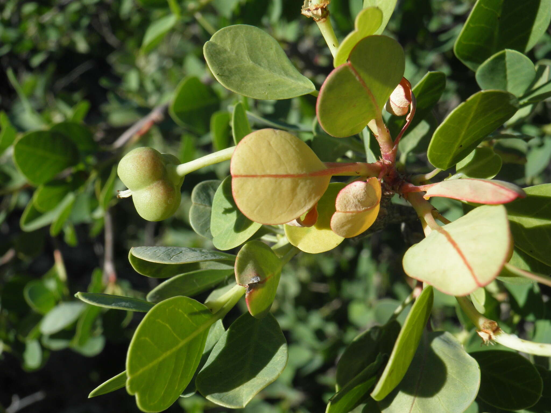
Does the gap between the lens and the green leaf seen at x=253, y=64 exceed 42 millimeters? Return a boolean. True
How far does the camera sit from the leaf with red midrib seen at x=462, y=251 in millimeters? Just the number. 80
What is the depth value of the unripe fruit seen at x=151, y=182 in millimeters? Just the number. 100
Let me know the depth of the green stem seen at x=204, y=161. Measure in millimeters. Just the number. 101
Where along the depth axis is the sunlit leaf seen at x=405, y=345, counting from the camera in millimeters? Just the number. 93
